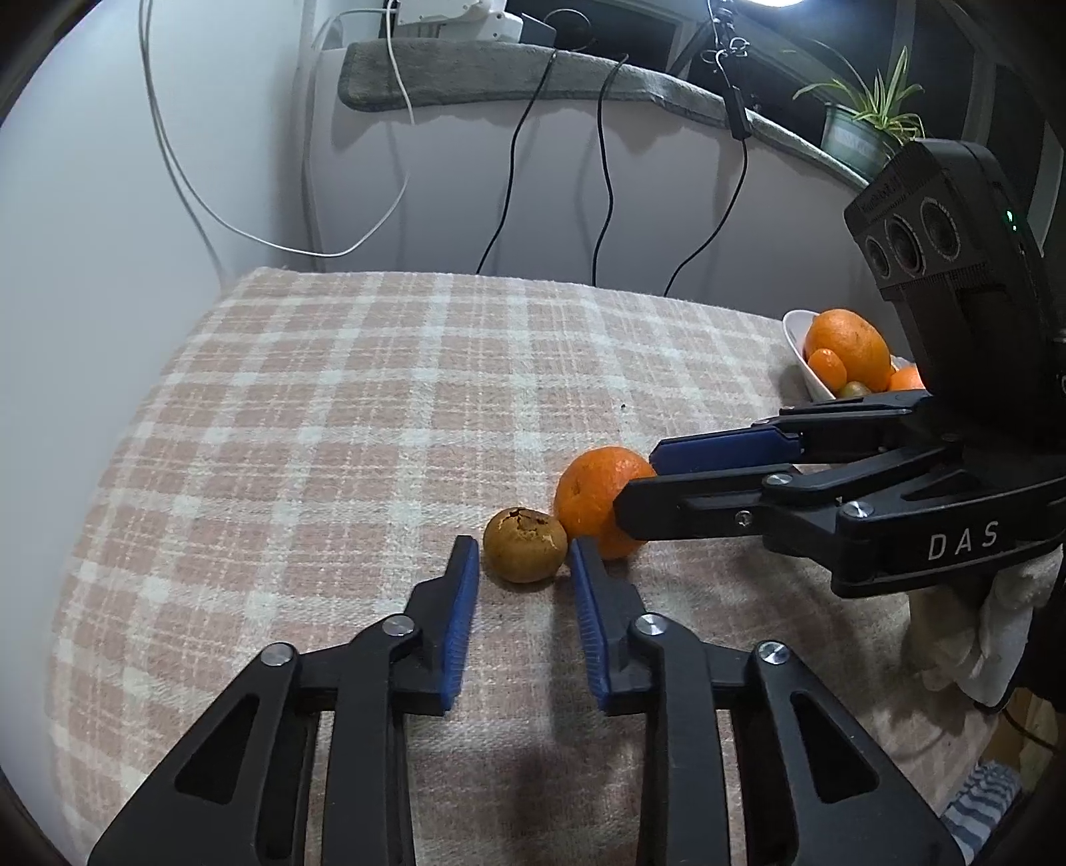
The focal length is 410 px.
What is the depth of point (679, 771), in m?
0.041
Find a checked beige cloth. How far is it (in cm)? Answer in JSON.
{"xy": [301, 467], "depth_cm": 14.9}
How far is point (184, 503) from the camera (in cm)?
12.5
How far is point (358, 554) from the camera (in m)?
0.130
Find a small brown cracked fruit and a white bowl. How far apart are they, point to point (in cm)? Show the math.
Small brown cracked fruit: pixel (524, 542), depth ≈ 12.2 cm
White bowl: pixel (797, 323), depth ≈ 25.4 cm
Offset across the image ≈ 24.2 cm
Depth offset = 25.4 - 12.2 = 13.2 cm
Straight-line distance = sqrt(offset across the image^2 + depth offset^2) = sqrt(24.2^2 + 13.2^2) = 27.6 cm
